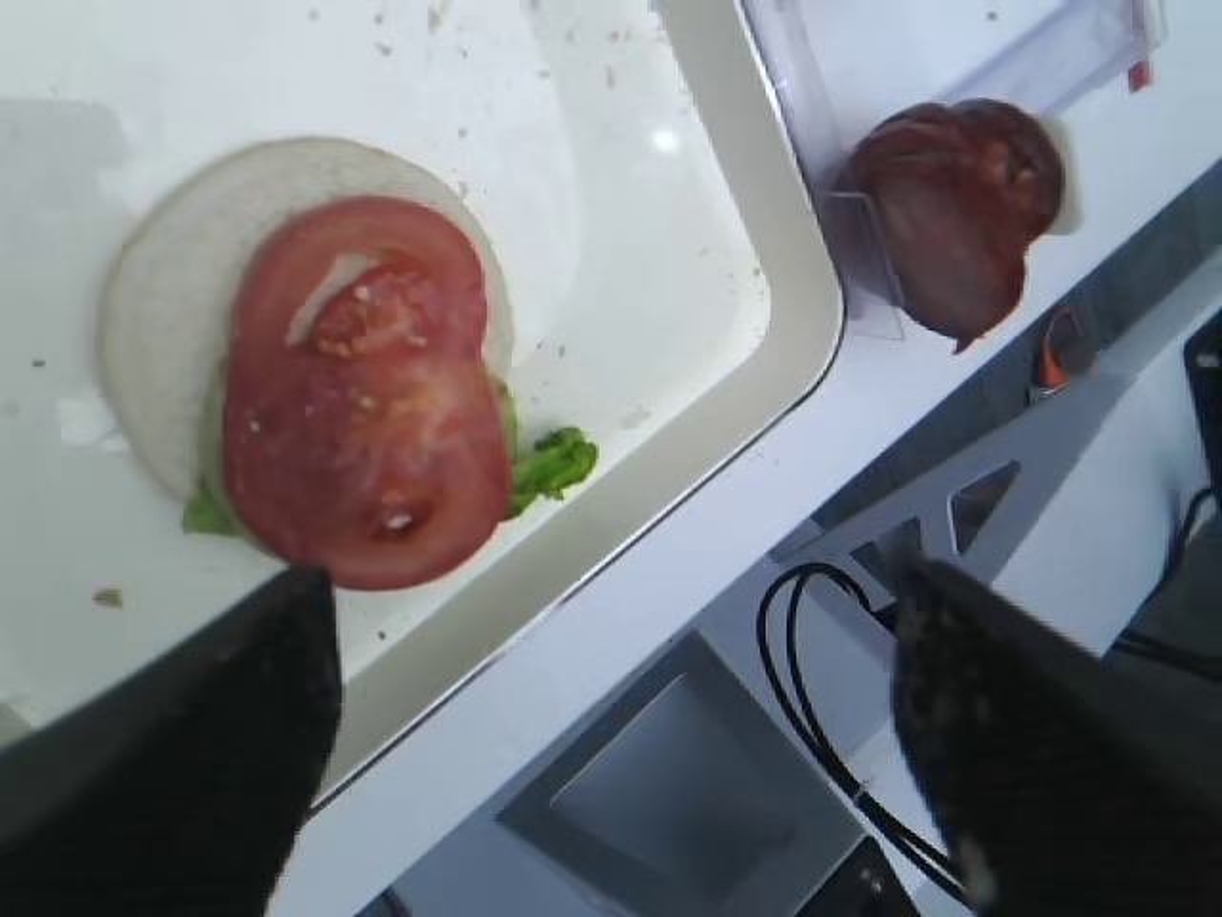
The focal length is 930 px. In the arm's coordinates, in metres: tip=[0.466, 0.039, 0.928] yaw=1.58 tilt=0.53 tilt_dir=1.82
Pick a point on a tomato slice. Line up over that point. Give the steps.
Tomato slice: pixel (361, 390)
Spot straight below the gripper: (370, 431)
Gap right in the image: about 0.000 m
Gap up in the image: about 0.009 m
Image right, in the arm's axes = (cos(yaw), sin(yaw)) = (cos(1.58), sin(1.58)) = (-0.009, 1.000)
Image up, in the arm's axes = (-sin(yaw), cos(yaw)) = (-1.000, -0.009)
Move = gap right * image right + gap up * image up = 0.000 * (-0.009, 1.000) + 0.009 * (-1.000, -0.009) = (-0.009, 0.000) m
Target = tip + move = (0.466, 0.039) + (-0.009, 0.000) = (0.457, 0.039) m
Length of the move = sqrt((-0.009)^2 + 0.000^2) = 0.009 m
Lined up already (within 0.02 m)? 0.009 < 0.02, so yes
